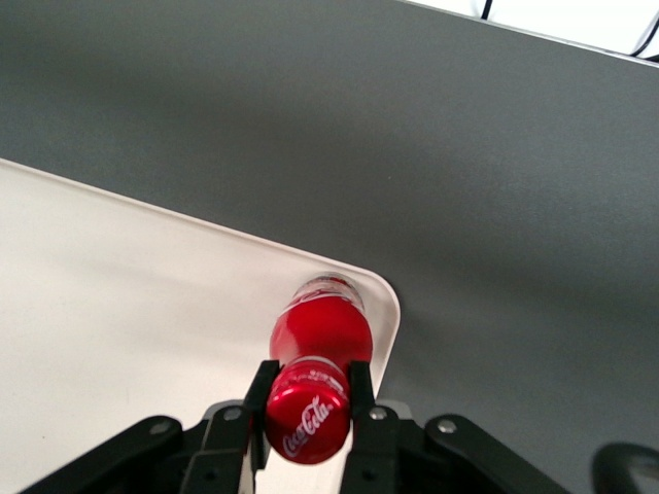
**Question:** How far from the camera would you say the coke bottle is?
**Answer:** 155 mm

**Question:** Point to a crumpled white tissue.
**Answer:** This photo doesn't show any crumpled white tissue.

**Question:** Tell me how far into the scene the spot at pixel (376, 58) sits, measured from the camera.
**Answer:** 293 mm

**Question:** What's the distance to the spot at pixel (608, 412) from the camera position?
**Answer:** 298 mm

